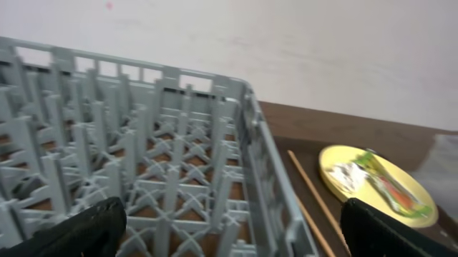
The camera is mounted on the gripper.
How far ahead, along the approach direction, is the yellow plate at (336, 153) from the gripper fingers in centimeters? No need to be exact. Just the number.
31

To get my fingers lined up with the yellow plate, which way and how far do I move sideways in centimeters? No need to be exact. Just the number. Use signs: + is right.
21

